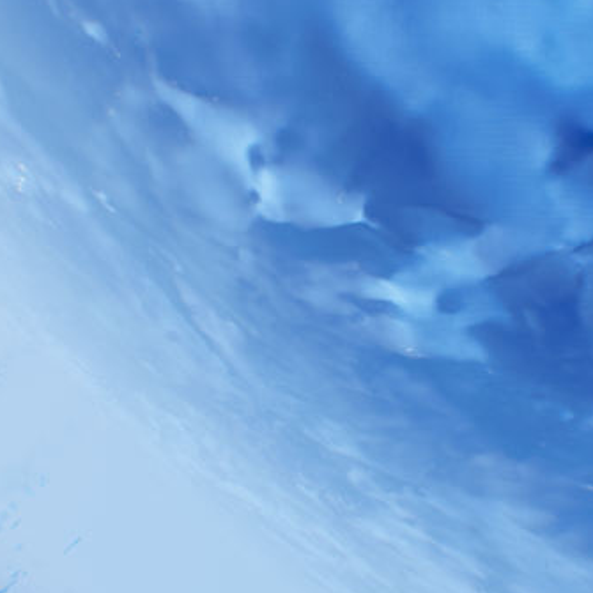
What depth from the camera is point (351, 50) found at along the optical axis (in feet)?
29.2

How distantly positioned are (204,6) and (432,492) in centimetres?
1528

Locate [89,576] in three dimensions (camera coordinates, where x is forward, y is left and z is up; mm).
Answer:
(67858, 24385, -33425)

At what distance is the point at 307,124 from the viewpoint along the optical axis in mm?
10648

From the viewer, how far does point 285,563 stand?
51.4 metres

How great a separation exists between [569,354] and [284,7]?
7625 mm

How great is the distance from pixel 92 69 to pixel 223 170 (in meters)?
4.16

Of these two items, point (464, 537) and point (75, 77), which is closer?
point (75, 77)

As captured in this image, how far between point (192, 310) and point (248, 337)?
3028mm

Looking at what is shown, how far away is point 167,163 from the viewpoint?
15.2 m

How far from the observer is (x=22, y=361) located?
75.9m

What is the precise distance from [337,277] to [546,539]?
31.9 feet

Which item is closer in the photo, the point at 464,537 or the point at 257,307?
the point at 257,307

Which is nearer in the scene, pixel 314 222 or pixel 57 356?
pixel 314 222

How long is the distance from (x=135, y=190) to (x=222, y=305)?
4439mm

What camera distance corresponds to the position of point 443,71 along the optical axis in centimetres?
804

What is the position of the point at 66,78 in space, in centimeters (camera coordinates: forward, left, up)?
(1569, 588, 558)

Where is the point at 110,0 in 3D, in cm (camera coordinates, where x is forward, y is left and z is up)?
(1218, 367, 589)

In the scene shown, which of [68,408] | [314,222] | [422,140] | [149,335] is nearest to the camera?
[422,140]

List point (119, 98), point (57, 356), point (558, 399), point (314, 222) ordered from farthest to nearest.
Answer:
point (57, 356)
point (119, 98)
point (314, 222)
point (558, 399)

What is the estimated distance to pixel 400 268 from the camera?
11.5m

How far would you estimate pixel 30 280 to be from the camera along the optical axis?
36541 mm

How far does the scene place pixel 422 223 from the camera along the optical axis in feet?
33.8
